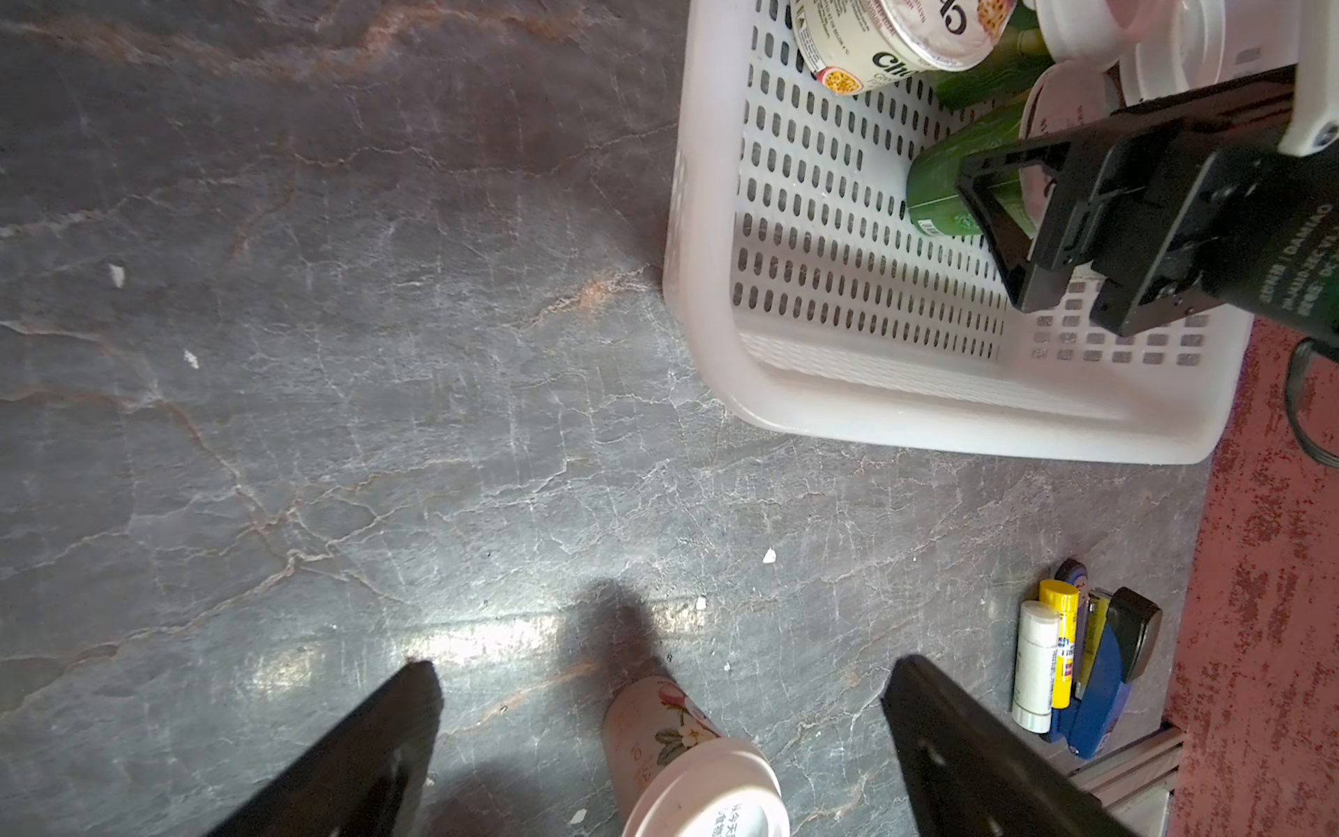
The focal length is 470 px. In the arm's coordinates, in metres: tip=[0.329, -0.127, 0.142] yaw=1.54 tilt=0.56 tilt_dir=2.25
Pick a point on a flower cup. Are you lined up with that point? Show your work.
Flower cup: at (676, 746)
Going straight down, the gripper lands at: (540, 502)
Gap right in the image: about 0.044 m
Gap up in the image: about -0.091 m
Image right, in the arm's axes = (cos(yaw), sin(yaw)) = (cos(1.54), sin(1.54)) = (0.031, 1.000)
Image up, in the arm's axes = (-sin(yaw), cos(yaw)) = (-1.000, 0.031)
Move = gap right * image right + gap up * image up = 0.044 * (0.031, 1.000) + (-0.091) * (-1.000, 0.031) = (0.092, 0.041) m
Target = tip + move = (0.329, -0.127) + (0.092, 0.041) = (0.421, -0.086) m
Length of the move = sqrt(0.092^2 + 0.041^2) = 0.101 m
Lined up (within 0.02 m)? 0.101 >= 0.02, so no
